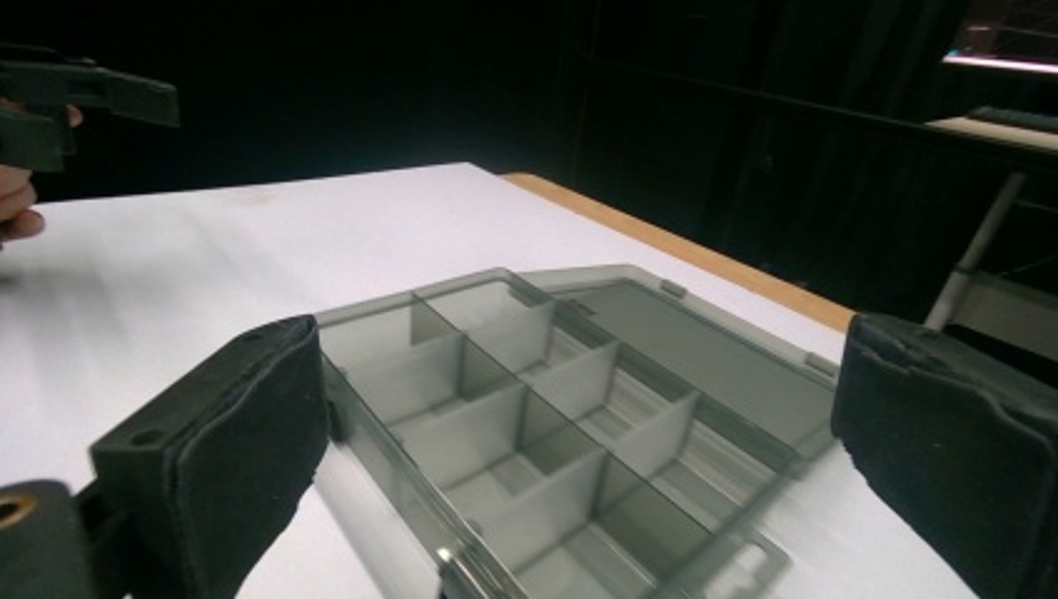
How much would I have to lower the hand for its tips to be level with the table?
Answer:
The tips are 128 mm up.
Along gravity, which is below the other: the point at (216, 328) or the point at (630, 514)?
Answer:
The point at (216, 328) is lower.
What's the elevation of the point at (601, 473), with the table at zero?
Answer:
Its height is 31 mm.
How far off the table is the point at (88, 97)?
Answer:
Its height is 112 mm.
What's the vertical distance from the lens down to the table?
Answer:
The camera is at 186 mm.
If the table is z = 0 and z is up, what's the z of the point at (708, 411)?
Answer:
Its height is 39 mm.
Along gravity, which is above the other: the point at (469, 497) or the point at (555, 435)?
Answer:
It's the point at (555, 435).
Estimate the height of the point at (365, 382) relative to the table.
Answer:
It's 33 mm up.
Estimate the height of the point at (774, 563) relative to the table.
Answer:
It's 39 mm up.
